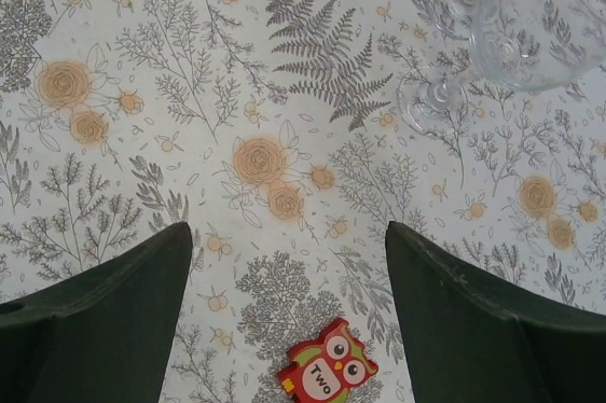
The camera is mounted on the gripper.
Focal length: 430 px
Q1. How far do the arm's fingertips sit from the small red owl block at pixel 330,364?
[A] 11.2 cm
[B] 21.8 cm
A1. [B] 21.8 cm

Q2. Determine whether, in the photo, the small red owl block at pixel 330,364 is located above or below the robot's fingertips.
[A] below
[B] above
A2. [A] below

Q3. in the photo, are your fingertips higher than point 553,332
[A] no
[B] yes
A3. [B] yes

